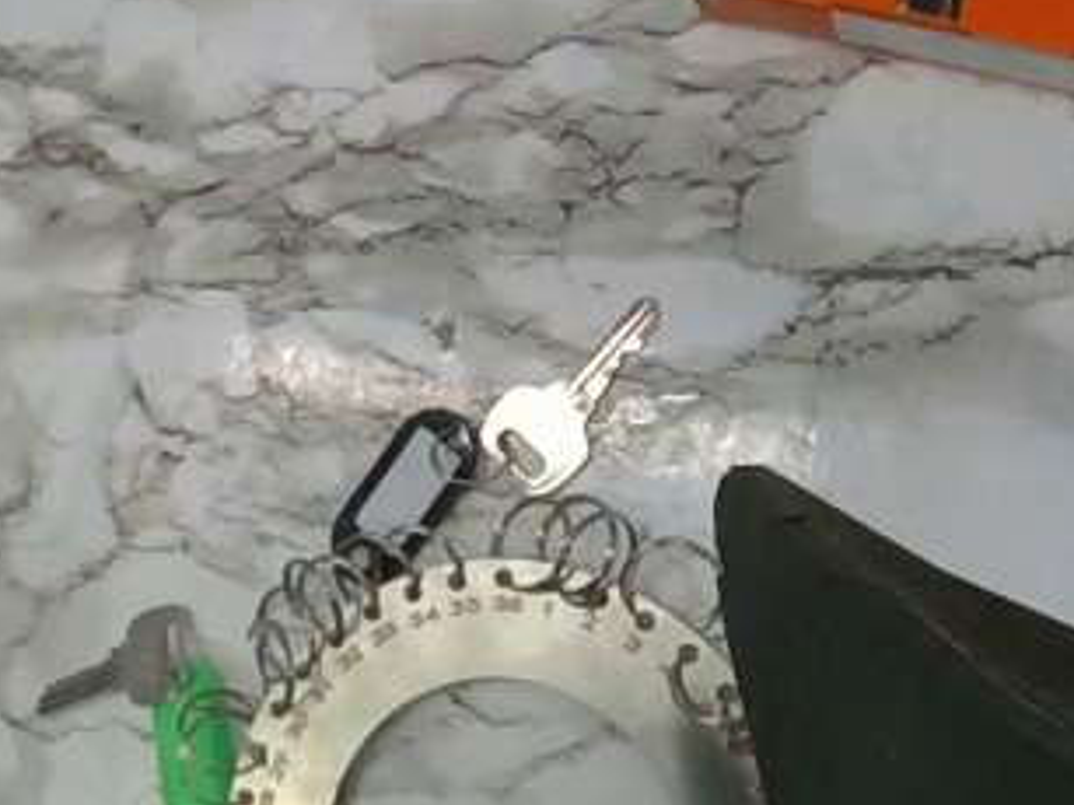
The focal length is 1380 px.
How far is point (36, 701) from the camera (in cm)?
37.2
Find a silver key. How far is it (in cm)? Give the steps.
Pixel: (540, 425)
Opposite edges: (507, 468), (658, 317)
Apparent size = sqrt((658 - 507)^2 + (468 - 317)^2) = 214 px
Physical size: about 5.0 cm
Depth = focal length * physical size / apparent size = 1380 * 5.0 / 214 = 32.2 cm
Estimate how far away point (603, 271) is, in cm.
32.7
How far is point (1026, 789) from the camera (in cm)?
7.8
